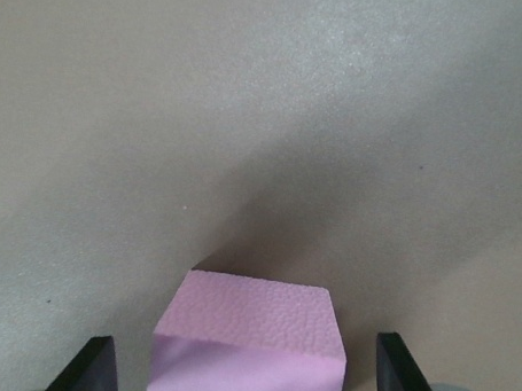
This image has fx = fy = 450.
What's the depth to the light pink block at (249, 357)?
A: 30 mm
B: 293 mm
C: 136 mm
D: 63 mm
C
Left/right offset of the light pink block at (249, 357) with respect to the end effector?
2 mm right
